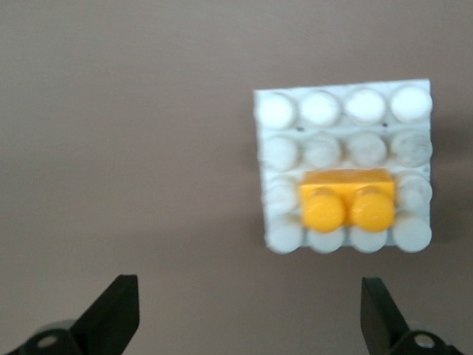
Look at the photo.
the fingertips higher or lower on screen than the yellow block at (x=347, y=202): lower
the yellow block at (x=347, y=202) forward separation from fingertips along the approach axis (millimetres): 89
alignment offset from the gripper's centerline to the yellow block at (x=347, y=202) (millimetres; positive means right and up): [58, 14]
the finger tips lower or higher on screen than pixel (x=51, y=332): higher
